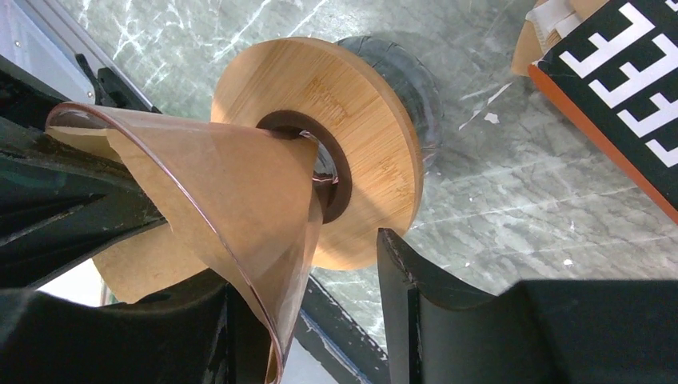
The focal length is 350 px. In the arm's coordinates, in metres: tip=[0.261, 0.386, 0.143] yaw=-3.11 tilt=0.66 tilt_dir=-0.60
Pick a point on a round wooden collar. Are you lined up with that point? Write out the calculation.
Round wooden collar: at (297, 74)
Spot straight below the gripper: (356, 212)
Gap right in the picture ≈ -0.028 m
Gap up in the picture ≈ 0.061 m
Picture right, in the arm's axes = (cos(yaw), sin(yaw)) = (cos(-3.11), sin(-3.11)) = (-1.000, -0.032)
Picture up, in the arm's axes = (-sin(yaw), cos(yaw)) = (0.032, -1.000)
Move = gap right × picture right + gap up × picture up = -0.028 × (-1.000, -0.032) + 0.061 × (0.032, -1.000) = (0.030, -0.060) m
Goal = tip + move = (0.261, 0.386) + (0.030, -0.060) = (0.291, 0.326) m
Length of the move = √(0.030² + (-0.060)²) = 0.067 m
Lined up (within 0.02 m)? 0.067 ≥ 0.02, so no
